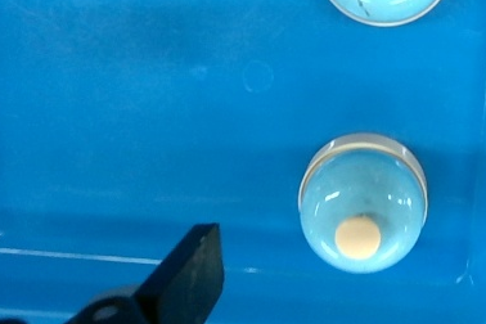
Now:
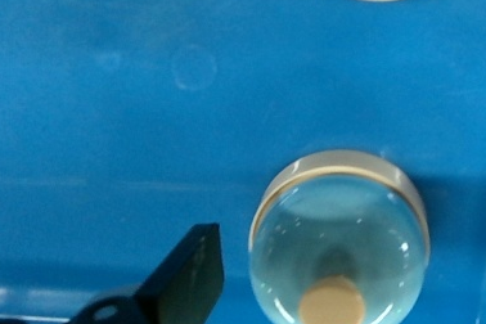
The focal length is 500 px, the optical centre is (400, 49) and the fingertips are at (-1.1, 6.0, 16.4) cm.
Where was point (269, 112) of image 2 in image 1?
[311, 106]
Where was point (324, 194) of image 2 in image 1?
[351, 163]
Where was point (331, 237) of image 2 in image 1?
[356, 190]
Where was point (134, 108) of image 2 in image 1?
[216, 106]
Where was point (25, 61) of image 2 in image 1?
[142, 74]
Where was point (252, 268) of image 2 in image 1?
[302, 214]
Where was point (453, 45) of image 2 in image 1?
[440, 55]
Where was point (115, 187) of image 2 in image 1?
[202, 162]
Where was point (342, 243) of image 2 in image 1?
[364, 194]
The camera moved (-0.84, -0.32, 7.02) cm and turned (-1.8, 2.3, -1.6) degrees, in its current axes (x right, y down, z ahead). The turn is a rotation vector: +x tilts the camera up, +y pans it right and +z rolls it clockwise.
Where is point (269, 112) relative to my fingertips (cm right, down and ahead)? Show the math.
Same point in image 1: (311, 106)
Lens distortion: small
Without the rotation = (311, 106) rotated by (1.8, -2.3, 1.6) degrees = (289, 88)
Parallax in y = 88 - 112 = -24 px
Pixels from centre = 88 - 49 = 39 px
Depth = (focal length * move down - pixels from centre * move ahead) / parallax = (500 * (-0.32) - 39 * 7.02) / (-24) = (-160 - 273.78) / (-24) = -433.78 / (-24) = 18.1 cm
Right of the camera = (x - centre x) * depth / focal length = (269 - 400) * 18.1 / 500 = -4.7 cm
Down from the camera = (y - centre y) * depth / focal length = (112 - 49) * 18.1 / 500 = 2.3 cm
Offset = (right, down, depth) - fingertips = (-4.7, 2.3, 18.1) - (-1.1, 6.0, 16.4) = (-3.6, -3.7, 1.7) cm
Between the fingers? no
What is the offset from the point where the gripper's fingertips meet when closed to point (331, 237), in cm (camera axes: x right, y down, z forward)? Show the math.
Same point in image 1: (356, 190)
Lens distortion: small
Without the rotation = (356, 190) rotated by (1.8, -2.3, 1.6) degrees = (332, 172)
Parallax in y = 172 - 237 = -65 px
Pixels from centre = 172 - 49 = 123 px
Depth = (focal length * move down - pixels from centre * move ahead) / parallax = (500 * (-0.32) - 123 * 7.02) / (-65) = (-160 - 863.46) / (-65) = -1023.46 / (-65) = 15.7 cm
Right of the camera = (x - centre x) * depth / focal length = (331 - 400) * 15.7 / 500 = -2.2 cm
Down from the camera = (y - centre y) * depth / focal length = (237 - 49) * 15.7 / 500 = 5.9 cm
Offset = (right, down, depth) - fingertips = (-2.2, 5.9, 15.7) - (-1.1, 6.0, 16.4) = (-1.1, -0.1, -0.7) cm
Between the fingers? yes
